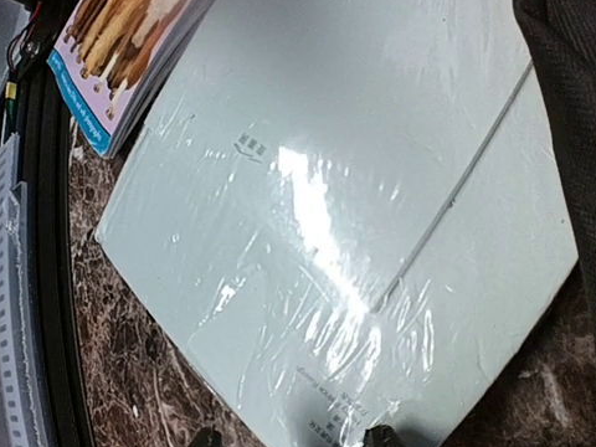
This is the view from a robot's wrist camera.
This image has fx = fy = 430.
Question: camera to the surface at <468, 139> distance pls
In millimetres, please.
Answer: ~93 millimetres

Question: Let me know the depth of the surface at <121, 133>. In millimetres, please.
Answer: ~185 millimetres

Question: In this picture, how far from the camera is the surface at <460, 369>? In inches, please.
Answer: ~3.4 inches

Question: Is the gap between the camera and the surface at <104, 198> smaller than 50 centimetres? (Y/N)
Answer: Y

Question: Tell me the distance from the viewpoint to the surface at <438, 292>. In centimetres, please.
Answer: ~9.3 centimetres

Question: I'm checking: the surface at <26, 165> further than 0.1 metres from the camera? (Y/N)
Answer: Y

